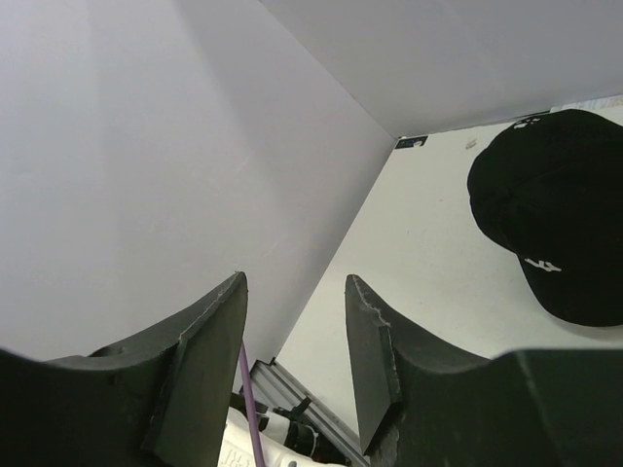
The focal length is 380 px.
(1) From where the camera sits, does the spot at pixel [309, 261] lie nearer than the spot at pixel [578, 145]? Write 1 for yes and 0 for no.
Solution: 0
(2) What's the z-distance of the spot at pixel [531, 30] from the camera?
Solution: 64.1 cm
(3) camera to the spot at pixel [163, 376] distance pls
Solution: 6.6 cm
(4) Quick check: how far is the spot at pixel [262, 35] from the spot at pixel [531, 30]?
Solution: 57.3 cm
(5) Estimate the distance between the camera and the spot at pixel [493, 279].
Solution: 64.0 cm
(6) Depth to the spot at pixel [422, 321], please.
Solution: 70.3 cm
